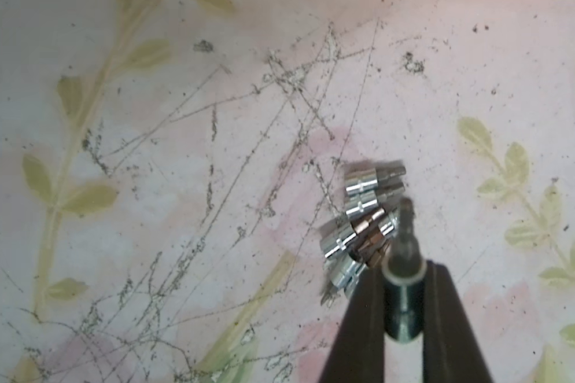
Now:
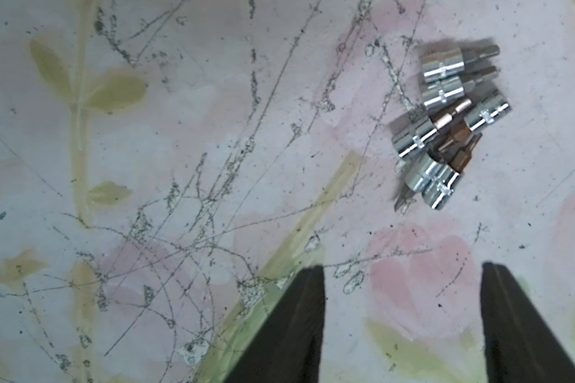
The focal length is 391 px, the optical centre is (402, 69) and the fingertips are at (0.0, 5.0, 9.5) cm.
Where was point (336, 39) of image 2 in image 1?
[280, 158]
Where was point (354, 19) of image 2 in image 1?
[294, 143]
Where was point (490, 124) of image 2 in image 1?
[400, 229]
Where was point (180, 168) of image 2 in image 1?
[136, 265]
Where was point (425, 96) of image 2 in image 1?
[347, 206]
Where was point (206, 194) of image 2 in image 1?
[156, 290]
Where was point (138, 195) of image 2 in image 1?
[94, 291]
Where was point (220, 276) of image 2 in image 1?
[159, 370]
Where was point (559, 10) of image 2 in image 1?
[451, 140]
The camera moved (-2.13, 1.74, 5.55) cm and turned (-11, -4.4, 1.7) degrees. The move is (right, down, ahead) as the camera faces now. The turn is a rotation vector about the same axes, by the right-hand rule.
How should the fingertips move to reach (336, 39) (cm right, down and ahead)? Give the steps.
In image 1: (280, 158)
Lens distortion: small, but non-square pixels can throw off triangulation
Estimated depth ≈ 16.7 cm
Right of the camera = (x − centre x) × depth / focal length = (336 − 402) × 16.7 / 391 = -2.8 cm
Down from the camera = (y − centre y) × depth / focal length = (39 − 69) × 16.7 / 391 = -1.3 cm
Offset = (right, down, depth) − fingertips = (-2.8, -1.3, 16.7) − (0.0, 5.0, 9.5) = (-2.8, -6.3, 7.2) cm
Between the fingers? no
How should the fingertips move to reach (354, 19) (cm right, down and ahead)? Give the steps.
In image 1: (294, 143)
Lens distortion: small, but non-square pixels can throw off triangulation
Estimated depth ≈ 16.5 cm
Right of the camera = (x − centre x) × depth / focal length = (354 − 402) × 16.5 / 391 = -2.0 cm
Down from the camera = (y − centre y) × depth / focal length = (19 − 69) × 16.5 / 391 = -2.1 cm
Offset = (right, down, depth) − fingertips = (-2.0, -2.1, 16.5) − (0.0, 5.0, 9.5) = (-2.0, -7.1, 7.0) cm
Between the fingers? no
